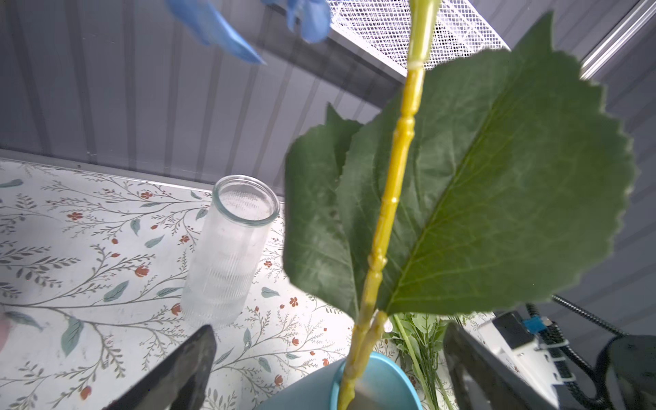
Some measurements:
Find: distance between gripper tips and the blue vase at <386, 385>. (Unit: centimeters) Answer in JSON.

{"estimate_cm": 11.4}

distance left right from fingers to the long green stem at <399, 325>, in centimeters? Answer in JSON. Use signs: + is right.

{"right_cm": 12.8}

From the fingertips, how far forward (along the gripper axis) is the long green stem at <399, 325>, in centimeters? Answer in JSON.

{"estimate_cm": 20.8}

